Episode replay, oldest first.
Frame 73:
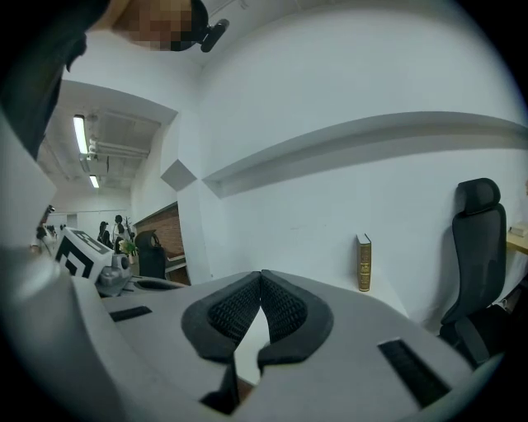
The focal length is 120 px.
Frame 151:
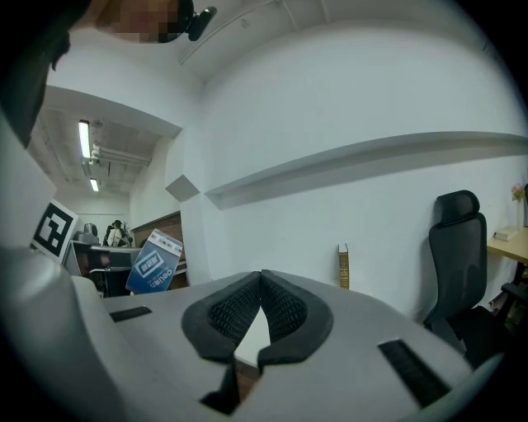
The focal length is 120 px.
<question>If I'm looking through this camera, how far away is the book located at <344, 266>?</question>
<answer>500 mm.</answer>
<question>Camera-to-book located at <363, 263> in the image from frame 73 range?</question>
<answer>394 mm.</answer>
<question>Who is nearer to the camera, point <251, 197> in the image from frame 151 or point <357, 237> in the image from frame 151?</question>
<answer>Point <357, 237> in the image from frame 151.</answer>
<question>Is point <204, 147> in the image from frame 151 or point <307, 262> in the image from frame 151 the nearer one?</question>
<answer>Point <307, 262> in the image from frame 151.</answer>
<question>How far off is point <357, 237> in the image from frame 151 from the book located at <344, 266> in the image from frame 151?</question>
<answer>218 mm.</answer>
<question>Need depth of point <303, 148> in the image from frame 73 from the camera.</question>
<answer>642 mm.</answer>
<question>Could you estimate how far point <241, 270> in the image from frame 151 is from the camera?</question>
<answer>976 mm.</answer>
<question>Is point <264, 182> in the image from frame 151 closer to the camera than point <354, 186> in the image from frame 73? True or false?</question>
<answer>False.</answer>
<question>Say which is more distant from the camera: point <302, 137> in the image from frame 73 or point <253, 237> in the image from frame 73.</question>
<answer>Point <253, 237> in the image from frame 73.</answer>
